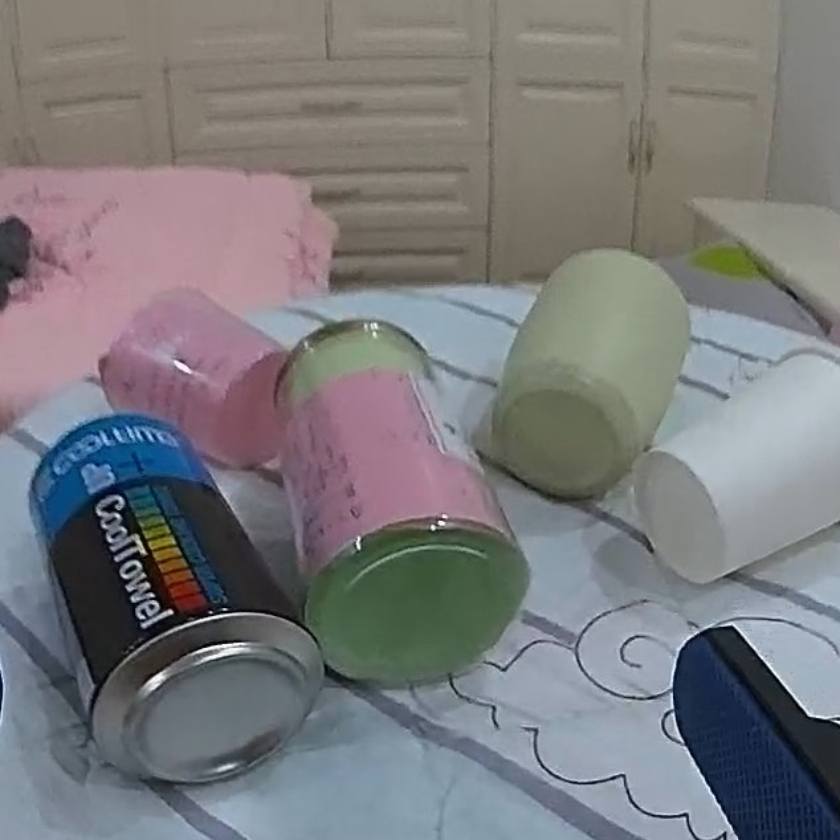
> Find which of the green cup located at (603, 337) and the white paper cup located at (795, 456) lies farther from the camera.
green cup
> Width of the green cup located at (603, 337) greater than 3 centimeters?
yes
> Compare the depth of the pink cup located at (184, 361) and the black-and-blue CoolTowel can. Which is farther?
pink cup
